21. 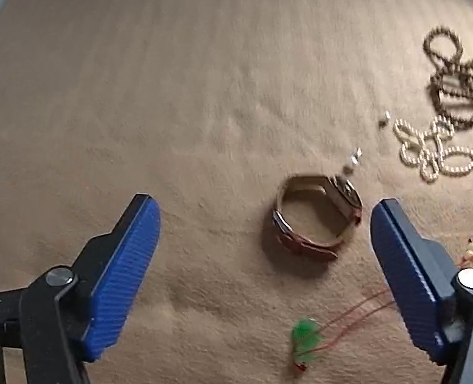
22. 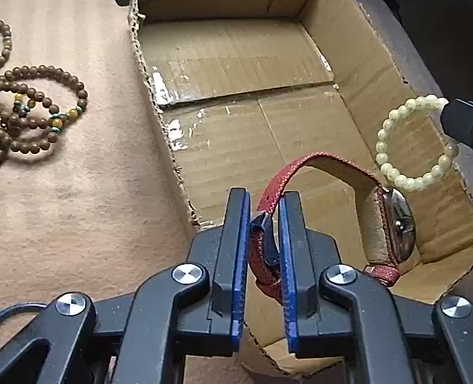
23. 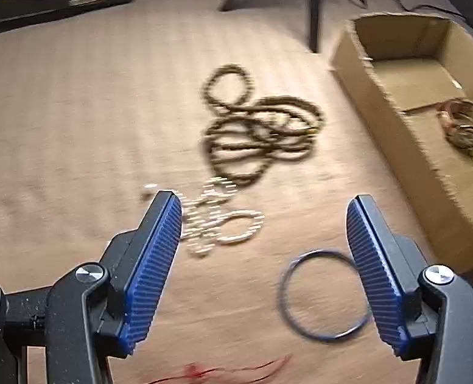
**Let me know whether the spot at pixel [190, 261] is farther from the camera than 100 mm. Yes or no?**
yes

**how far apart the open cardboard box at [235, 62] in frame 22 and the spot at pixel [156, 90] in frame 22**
67 mm

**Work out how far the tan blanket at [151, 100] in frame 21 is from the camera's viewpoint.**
307 mm

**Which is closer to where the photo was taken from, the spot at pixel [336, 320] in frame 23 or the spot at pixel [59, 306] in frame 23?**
the spot at pixel [59, 306] in frame 23

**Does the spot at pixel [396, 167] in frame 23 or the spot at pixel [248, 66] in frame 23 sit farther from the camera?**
the spot at pixel [248, 66] in frame 23

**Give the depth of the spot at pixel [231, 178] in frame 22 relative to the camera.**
236 mm

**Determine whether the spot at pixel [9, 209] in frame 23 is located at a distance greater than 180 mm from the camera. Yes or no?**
yes

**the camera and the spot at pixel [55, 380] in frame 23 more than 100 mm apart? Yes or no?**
no

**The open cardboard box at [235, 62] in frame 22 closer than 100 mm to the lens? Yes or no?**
no

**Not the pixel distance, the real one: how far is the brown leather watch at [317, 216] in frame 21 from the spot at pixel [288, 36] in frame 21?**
185 mm

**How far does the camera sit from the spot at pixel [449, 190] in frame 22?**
229 mm

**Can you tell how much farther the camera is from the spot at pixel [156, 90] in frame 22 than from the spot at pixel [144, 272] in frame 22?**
35 mm

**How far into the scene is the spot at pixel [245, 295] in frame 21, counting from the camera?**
237 mm

